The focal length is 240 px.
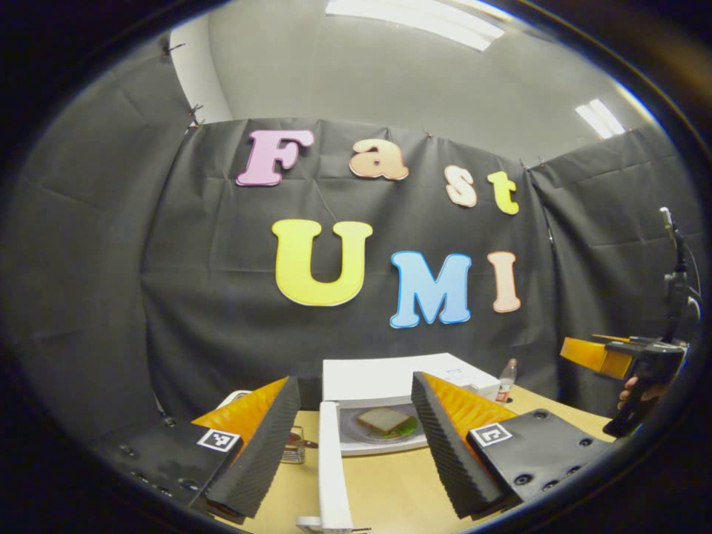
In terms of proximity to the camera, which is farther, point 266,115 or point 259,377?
point 266,115

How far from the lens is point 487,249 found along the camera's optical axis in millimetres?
950

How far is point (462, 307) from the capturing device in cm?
85.3

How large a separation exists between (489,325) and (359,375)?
0.644 metres

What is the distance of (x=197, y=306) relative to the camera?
65.2 cm

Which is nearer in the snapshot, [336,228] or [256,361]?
[256,361]

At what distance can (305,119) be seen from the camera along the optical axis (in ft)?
3.186

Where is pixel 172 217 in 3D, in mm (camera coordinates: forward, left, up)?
(679, 688, 216)

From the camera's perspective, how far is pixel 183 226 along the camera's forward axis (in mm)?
690

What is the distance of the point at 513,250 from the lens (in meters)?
0.983

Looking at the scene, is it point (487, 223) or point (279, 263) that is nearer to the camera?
point (279, 263)

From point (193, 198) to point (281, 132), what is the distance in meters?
0.535

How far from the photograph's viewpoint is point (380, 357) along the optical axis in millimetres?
766

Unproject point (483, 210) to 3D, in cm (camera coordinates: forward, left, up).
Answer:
(100.0, -61.5, 31.2)

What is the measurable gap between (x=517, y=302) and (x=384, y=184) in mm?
847

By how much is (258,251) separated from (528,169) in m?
1.698

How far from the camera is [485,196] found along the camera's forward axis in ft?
3.380

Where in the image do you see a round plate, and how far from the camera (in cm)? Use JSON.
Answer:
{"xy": [363, 437], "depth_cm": 49.6}
